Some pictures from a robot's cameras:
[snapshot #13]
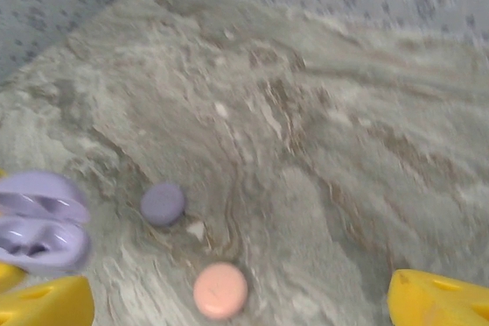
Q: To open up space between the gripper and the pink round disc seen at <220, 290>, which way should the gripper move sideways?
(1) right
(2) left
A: (1)
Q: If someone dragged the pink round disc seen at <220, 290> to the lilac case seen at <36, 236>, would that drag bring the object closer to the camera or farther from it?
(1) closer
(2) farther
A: (1)
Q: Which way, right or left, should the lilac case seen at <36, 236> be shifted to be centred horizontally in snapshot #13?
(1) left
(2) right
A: (2)
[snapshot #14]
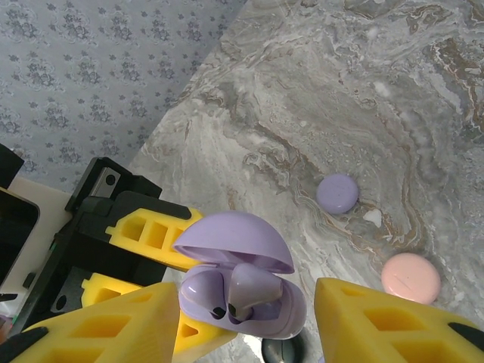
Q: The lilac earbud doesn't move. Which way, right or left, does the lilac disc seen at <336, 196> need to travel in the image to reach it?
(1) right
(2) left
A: (2)
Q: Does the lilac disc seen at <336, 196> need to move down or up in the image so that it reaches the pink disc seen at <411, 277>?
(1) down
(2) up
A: (1)
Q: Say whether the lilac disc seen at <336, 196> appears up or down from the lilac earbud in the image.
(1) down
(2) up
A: (2)
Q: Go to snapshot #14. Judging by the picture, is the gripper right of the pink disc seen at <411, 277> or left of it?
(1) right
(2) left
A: (2)
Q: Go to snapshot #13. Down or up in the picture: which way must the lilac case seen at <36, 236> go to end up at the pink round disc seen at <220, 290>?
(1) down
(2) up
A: (1)
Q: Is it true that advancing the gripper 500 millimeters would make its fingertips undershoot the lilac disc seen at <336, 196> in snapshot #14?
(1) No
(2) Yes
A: (1)
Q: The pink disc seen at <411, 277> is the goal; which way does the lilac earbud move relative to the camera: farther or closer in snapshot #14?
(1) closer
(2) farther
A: (2)
